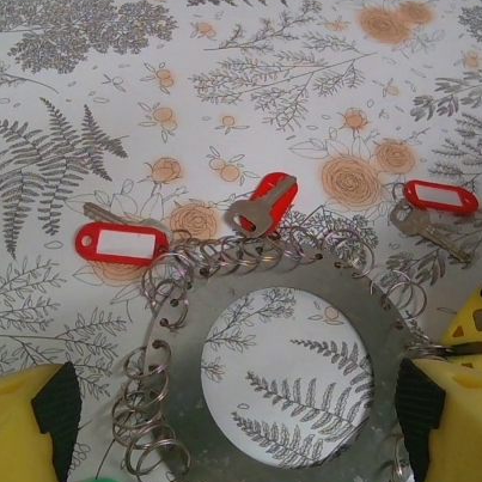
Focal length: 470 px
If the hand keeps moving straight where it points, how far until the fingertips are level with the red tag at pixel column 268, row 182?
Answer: approx. 19.6 centimetres
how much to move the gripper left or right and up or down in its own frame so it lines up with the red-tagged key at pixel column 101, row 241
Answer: left by 7.2 centimetres and down by 5.0 centimetres
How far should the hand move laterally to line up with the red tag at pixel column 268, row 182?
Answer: right by 2.0 centimetres
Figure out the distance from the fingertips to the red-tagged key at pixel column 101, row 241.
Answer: approx. 17.1 centimetres
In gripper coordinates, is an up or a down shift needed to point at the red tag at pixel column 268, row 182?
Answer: down
